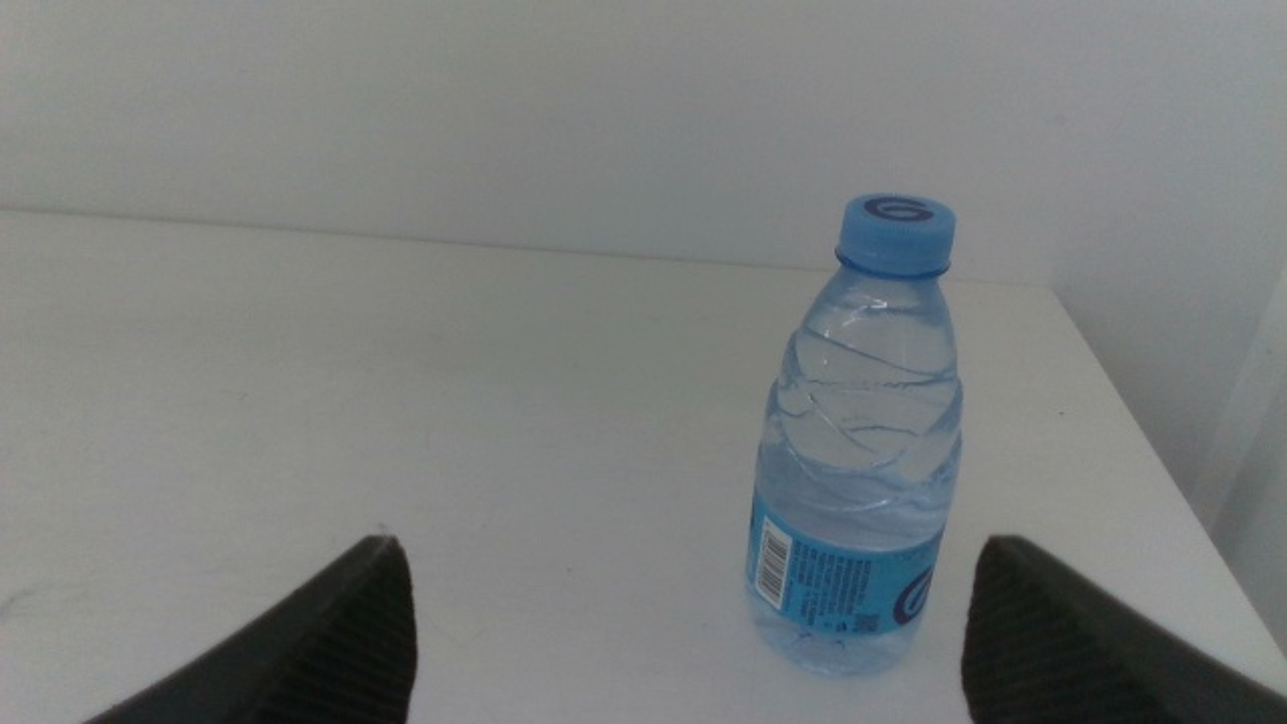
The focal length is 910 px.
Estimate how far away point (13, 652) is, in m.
0.306
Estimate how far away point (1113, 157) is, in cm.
56.6
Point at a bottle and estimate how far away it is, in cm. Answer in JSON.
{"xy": [859, 443], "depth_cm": 26.6}
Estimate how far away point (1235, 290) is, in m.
0.597
